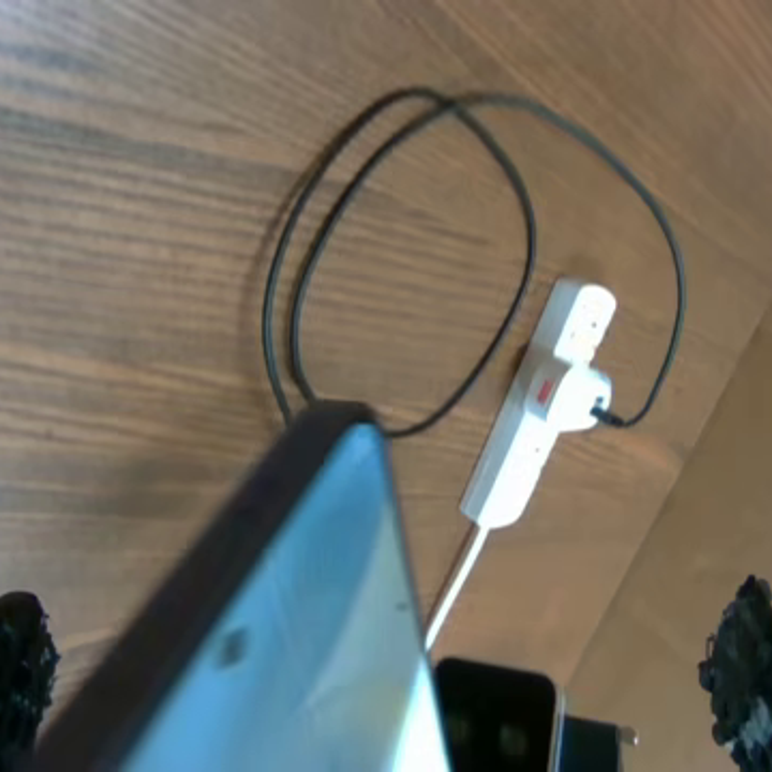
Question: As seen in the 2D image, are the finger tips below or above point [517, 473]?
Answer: below

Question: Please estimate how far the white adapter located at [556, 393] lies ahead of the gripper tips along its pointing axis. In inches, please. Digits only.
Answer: 14.8

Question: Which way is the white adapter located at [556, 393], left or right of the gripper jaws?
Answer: right

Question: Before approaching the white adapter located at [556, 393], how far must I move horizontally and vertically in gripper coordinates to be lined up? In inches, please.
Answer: 4.5 to the right and 6.0 down

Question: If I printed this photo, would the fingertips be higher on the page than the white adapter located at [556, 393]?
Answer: no

